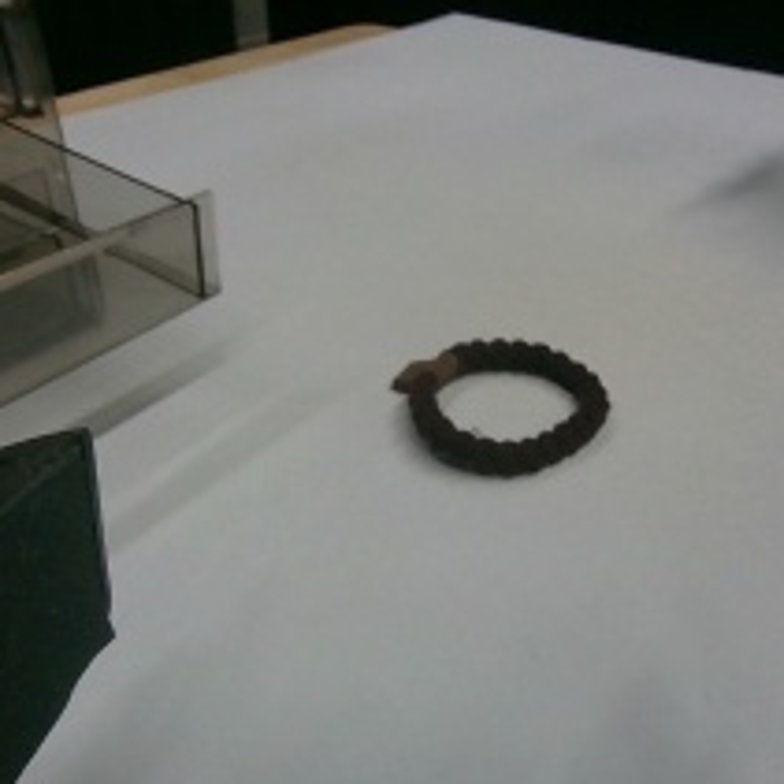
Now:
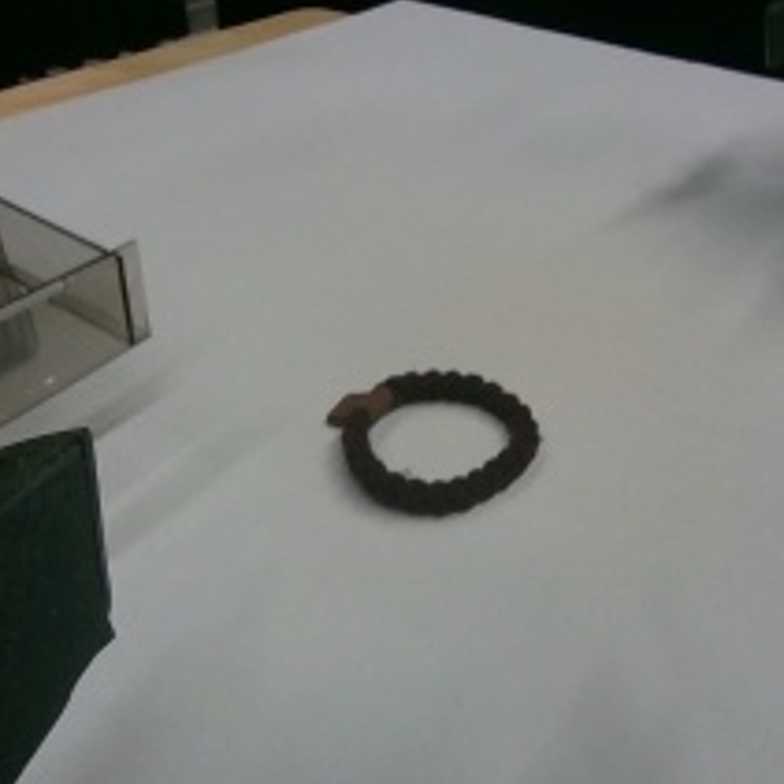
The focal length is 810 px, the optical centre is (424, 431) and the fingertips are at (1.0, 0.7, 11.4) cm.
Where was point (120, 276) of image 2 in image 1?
[195, 227]
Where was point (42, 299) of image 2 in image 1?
[119, 242]
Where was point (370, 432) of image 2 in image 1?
[437, 394]
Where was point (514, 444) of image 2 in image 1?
[583, 409]
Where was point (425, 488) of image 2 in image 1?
[494, 448]
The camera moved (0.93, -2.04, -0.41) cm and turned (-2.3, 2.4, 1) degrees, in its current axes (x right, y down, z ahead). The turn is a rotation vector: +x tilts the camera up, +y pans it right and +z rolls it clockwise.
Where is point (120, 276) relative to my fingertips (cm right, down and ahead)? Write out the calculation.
Same point in image 1: (195, 227)
Lens distortion: small
Without the rotation = (195, 227) rotated by (2.3, -2.4, -1) degrees = (151, 194)
Parallax in y = 194 - 276 = -82 px
Pixels from centre = 194 - 431 = -237 px
Depth = (focal length * move down - pixels from centre * move ahead) / parallax = (810 * (-2.04) - (-237) * (-0.41)) / (-82) = (-1652.4 - 97.17) / (-82) = -1749.57 / (-82) = 21.3 cm
Right of the camera = (x - centre x) * depth / focal length = (120 - 424) * 21.3 / 810 = -8.0 cm
Down from the camera = (y - centre y) * depth / focal length = (276 - 431) * 21.3 / 810 = -4.1 cm
From the fingertips = (right, down, depth) - fingertips = (-8.0, -4.1, 21.3) - (1.0, 0.7, 11.4) = (-9.0, -4.8, 9.9) cm
Is that point where the fingertips would close? no
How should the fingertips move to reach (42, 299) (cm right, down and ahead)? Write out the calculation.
Same point in image 1: (119, 242)
Lens distortion: small
Without the rotation = (119, 242) rotated by (2.3, -2.4, -1) degrees = (73, 210)
Parallax in y = 210 - 299 = -89 px
Pixels from centre = 210 - 431 = -221 px
Depth = (focal length * move down - pixels from centre * move ahead) / parallax = (810 * (-2.04) - (-221) * (-0.41)) / (-89) = (-1652.4 - 90.61) / (-89) = -1743.01 / (-89) = 19.6 cm
Right of the camera = (x - centre x) * depth / focal length = (42 - 424) * 19.6 / 810 = -9.2 cm
Down from the camera = (y - centre y) * depth / focal length = (299 - 431) * 19.6 / 810 = -3.2 cm
From the fingertips = (right, down, depth) - fingertips = (-9.2, -3.2, 19.6) - (1.0, 0.7, 11.4) = (-10.2, -3.9, 8.2) cm
Is that point where the fingertips would close? no
